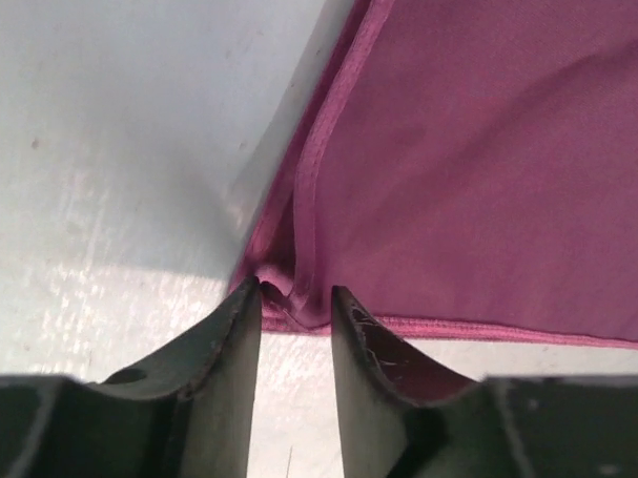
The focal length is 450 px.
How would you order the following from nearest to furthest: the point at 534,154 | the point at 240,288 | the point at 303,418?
1. the point at 240,288
2. the point at 534,154
3. the point at 303,418

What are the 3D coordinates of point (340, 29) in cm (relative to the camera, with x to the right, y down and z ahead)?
(0.5, -5.1, 11.0)

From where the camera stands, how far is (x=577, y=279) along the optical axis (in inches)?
8.63

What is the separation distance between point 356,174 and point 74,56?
8.0 cm

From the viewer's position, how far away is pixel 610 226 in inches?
7.90

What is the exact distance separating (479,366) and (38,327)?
0.688ft

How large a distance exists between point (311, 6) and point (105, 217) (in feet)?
0.25

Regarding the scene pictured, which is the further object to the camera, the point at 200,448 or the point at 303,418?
the point at 303,418

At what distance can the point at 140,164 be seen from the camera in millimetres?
114

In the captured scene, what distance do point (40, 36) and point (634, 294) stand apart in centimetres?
28.6

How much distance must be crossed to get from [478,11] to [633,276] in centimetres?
18.4

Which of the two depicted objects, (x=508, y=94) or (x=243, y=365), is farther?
(x=508, y=94)

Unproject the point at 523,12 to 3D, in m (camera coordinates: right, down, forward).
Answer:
(0.054, -0.060, 0.122)

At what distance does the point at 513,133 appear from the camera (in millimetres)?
148

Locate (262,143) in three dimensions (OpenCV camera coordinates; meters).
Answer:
(-0.015, -0.026, 0.121)

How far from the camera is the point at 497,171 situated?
6.17 inches

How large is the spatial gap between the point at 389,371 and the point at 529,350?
0.677ft

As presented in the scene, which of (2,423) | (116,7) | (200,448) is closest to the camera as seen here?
(2,423)

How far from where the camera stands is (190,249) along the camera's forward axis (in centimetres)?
13.5

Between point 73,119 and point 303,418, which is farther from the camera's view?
point 303,418

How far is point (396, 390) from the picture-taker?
65 mm

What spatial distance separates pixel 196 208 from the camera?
0.418 ft

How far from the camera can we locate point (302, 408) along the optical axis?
0.21 m
